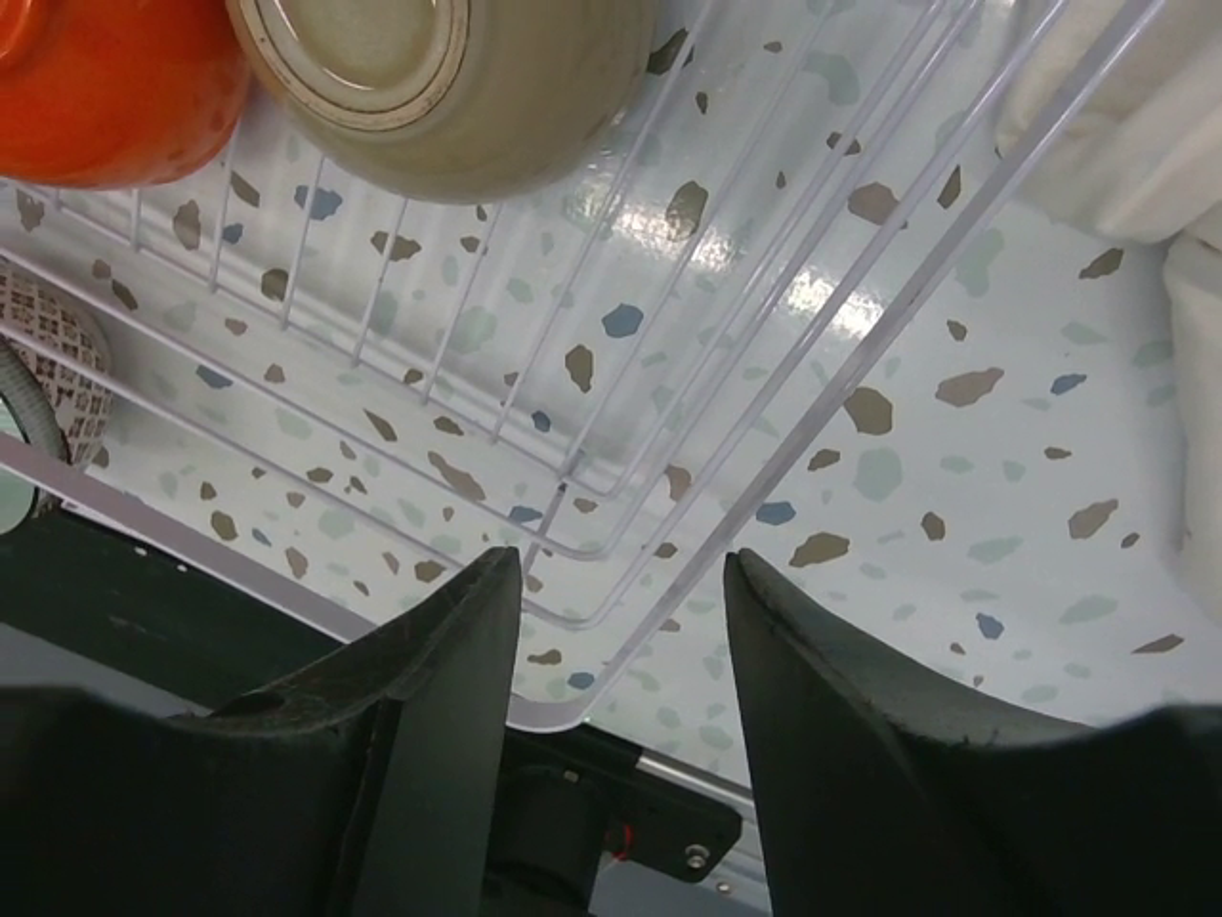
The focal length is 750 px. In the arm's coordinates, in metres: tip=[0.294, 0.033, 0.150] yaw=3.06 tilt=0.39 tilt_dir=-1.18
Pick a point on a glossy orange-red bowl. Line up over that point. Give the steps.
Glossy orange-red bowl: pixel (121, 90)
Spot straight below the gripper: (696, 319)
Gap right in the image ~ -0.145 m
Gap up in the image ~ 0.078 m
Image right, in the arm's axes = (cos(yaw), sin(yaw)) = (cos(3.06), sin(3.06)) = (-0.997, 0.082)
Image up, in the arm's axes = (-sin(yaw), cos(yaw)) = (-0.082, -0.997)
Move = gap right * image right + gap up * image up = -0.145 * (-0.997, 0.082) + 0.078 * (-0.082, -0.997) = (0.138, -0.090) m
New position = tip + move = (0.294, 0.033) + (0.138, -0.090) = (0.432, -0.057) m
Length of the move = sqrt(0.138**2 + (-0.090)**2) = 0.165 m
Lined up already (within 0.02 m)? 0.165 >= 0.02, so no
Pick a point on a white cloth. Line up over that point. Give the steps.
White cloth: pixel (1131, 170)
Spot straight below the gripper: (696, 319)
Gap right in the image ~ 0.105 m
Gap up in the image ~ 0.064 m
Image right, in the arm's axes = (cos(yaw), sin(yaw)) = (cos(3.06), sin(3.06)) = (-0.997, 0.082)
Image up, in the arm's axes = (-sin(yaw), cos(yaw)) = (-0.082, -0.997)
Move = gap right * image right + gap up * image up = 0.105 * (-0.997, 0.082) + 0.064 * (-0.082, -0.997) = (-0.110, -0.055) m
New position = tip + move = (0.294, 0.033) + (-0.110, -0.055) = (0.184, -0.022) m
Length of the move = sqrt((-0.110)**2 + (-0.055)**2) = 0.123 m
Lined up already (within 0.02 m)? 0.123 >= 0.02, so no
